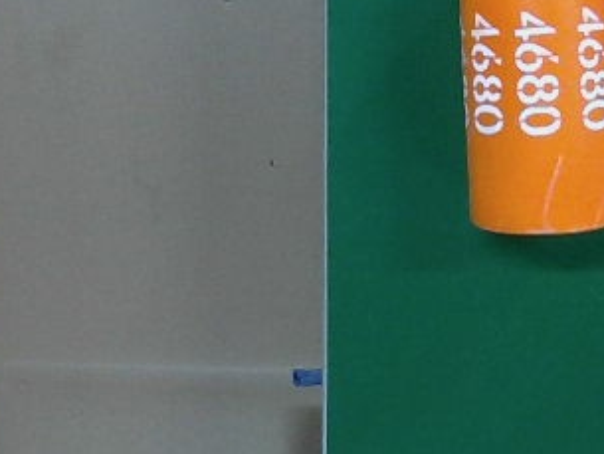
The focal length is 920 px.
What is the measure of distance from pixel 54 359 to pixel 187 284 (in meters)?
0.067

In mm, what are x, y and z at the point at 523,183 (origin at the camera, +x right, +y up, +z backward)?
(67, 13, -273)

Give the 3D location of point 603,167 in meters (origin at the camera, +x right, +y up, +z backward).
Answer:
(0.093, 0.018, -0.275)

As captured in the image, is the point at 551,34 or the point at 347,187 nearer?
the point at 551,34

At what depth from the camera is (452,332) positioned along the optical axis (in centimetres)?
30.8

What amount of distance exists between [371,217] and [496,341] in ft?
0.196

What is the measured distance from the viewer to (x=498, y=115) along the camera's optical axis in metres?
0.272

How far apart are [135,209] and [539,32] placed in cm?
19.6

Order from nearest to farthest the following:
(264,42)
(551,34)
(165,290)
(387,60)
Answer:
(551,34)
(387,60)
(264,42)
(165,290)

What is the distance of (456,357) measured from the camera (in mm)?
309

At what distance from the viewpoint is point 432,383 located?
31.2cm

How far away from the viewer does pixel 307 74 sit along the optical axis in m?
0.369

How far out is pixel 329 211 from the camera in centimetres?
30.5

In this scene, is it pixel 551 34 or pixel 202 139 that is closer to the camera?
pixel 551 34

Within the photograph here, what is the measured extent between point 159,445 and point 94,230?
0.317 ft

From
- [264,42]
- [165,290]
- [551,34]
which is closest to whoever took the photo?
[551,34]

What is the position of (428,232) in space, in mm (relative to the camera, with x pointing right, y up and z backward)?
(42, -2, -302)

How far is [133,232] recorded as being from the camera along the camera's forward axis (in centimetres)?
39.4

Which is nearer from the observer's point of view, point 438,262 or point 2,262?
point 438,262

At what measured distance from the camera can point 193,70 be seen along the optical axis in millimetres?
376

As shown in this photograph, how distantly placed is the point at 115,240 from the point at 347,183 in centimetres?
13.2

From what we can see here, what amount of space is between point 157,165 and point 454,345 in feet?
0.492

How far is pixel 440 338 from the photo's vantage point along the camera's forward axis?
309 millimetres
